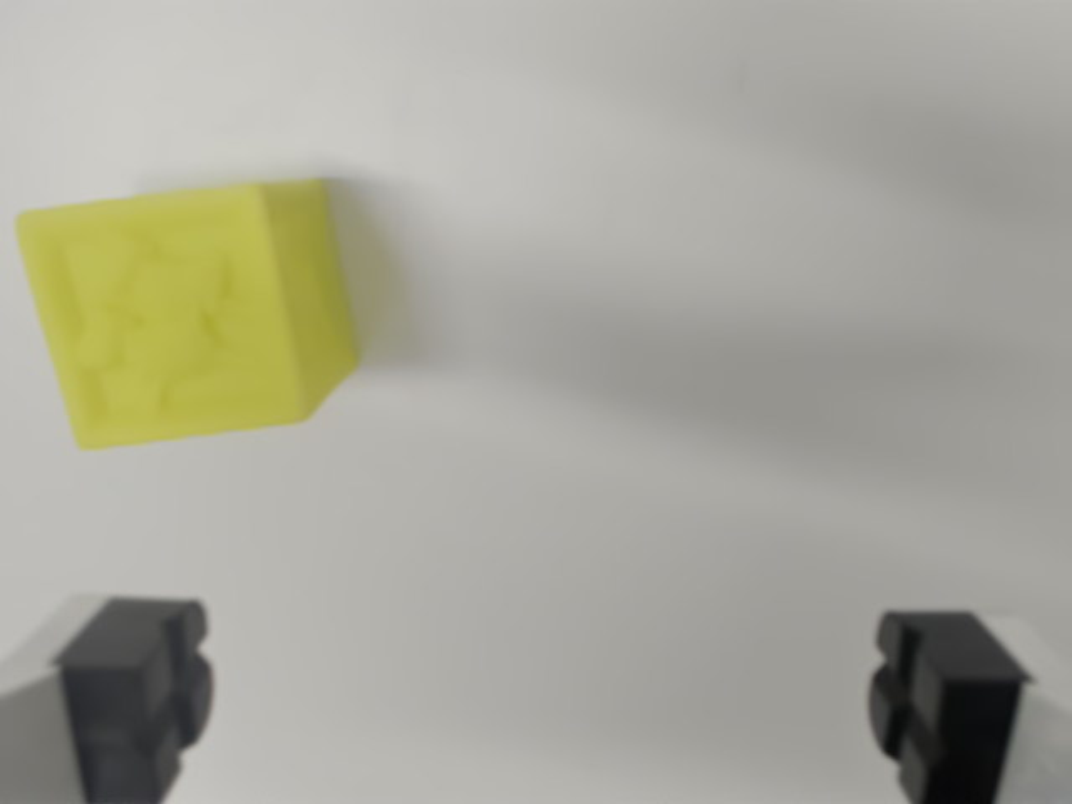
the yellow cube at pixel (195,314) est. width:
2.8 inches
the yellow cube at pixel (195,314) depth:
7.4 inches
